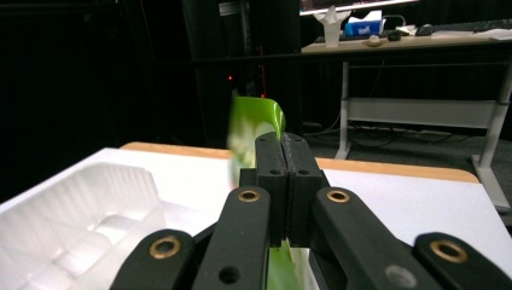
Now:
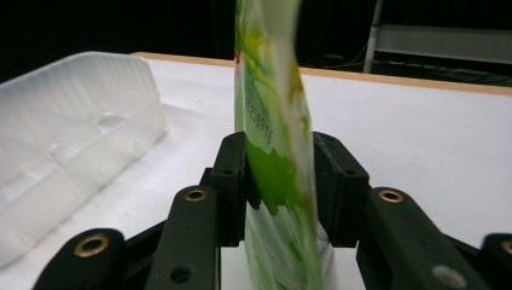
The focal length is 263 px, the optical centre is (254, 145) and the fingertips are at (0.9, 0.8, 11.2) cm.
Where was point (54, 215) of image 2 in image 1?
out of view
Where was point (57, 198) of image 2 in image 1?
out of view
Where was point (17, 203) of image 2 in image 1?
out of view
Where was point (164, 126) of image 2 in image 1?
[164, 224]
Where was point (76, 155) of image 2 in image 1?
[89, 268]
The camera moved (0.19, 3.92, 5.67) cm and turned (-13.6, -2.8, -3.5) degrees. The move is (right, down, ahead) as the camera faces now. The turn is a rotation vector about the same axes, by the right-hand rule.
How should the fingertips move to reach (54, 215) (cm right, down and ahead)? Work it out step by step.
Same point in image 1: out of view, so can't triangulate
Depth by eye ≈ 23.0 cm
Right of the camera ≈ -17.7 cm
Down from the camera ≈ 6.2 cm
From the fingertips = (right, down, depth) − fingertips = (-17.7, 6.2, 23.0) − (0.9, 0.8, 11.2) = (-18.6, 5.4, 11.8) cm
Between the fingers? no
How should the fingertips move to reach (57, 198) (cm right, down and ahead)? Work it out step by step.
Same point in image 1: out of view, so can't triangulate
Depth by eye ≈ 22.7 cm
Right of the camera ≈ -17.3 cm
Down from the camera ≈ 4.6 cm
From the fingertips = (right, down, depth) − fingertips = (-17.3, 4.6, 22.7) − (0.9, 0.8, 11.2) = (-18.2, 3.8, 11.5) cm
Between the fingers? no
